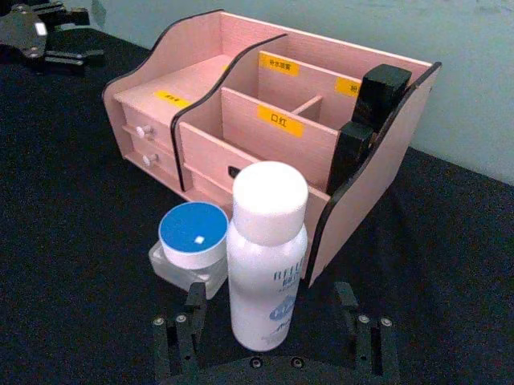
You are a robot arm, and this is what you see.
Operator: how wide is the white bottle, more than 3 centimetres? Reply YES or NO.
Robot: YES
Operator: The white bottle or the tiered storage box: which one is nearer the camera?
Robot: white bottle
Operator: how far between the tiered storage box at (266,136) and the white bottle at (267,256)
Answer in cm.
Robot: 17.3
